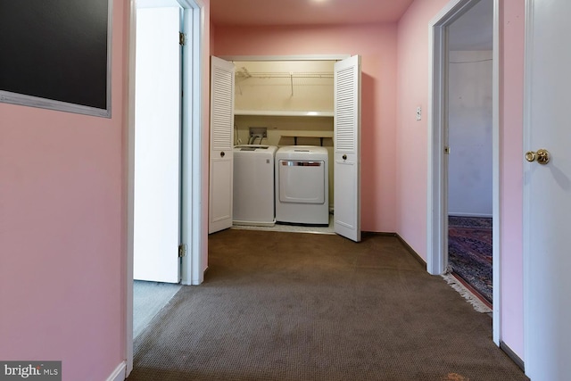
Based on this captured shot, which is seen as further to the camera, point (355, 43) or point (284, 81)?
point (284, 81)

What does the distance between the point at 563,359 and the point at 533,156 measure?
75 cm

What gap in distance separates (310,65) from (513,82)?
4.06 meters

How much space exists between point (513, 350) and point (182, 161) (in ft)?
6.99

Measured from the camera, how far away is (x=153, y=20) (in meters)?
2.24

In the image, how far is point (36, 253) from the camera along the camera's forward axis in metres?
0.90

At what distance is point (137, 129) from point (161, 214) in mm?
610

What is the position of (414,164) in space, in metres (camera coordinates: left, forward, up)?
(-1.20, 3.09, 0.24)

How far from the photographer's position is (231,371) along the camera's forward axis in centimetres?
140

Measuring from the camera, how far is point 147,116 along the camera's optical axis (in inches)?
90.2

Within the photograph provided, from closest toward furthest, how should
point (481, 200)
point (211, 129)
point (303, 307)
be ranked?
point (303, 307)
point (211, 129)
point (481, 200)

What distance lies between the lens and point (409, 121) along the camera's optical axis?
10.6 ft

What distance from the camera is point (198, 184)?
2301 millimetres

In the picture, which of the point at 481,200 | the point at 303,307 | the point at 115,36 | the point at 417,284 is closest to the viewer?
the point at 115,36

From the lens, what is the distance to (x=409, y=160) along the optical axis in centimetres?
324

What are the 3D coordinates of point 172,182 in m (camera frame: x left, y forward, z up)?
(0.78, 2.28, 0.06)

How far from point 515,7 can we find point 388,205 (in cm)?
258

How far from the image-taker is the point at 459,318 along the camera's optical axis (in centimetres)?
189

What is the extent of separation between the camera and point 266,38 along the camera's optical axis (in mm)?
3973

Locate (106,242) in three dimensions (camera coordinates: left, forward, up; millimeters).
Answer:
(656, 1218, -190)

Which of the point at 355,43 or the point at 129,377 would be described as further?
the point at 355,43

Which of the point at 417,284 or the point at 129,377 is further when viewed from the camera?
the point at 417,284

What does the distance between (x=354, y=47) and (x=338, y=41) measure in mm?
200
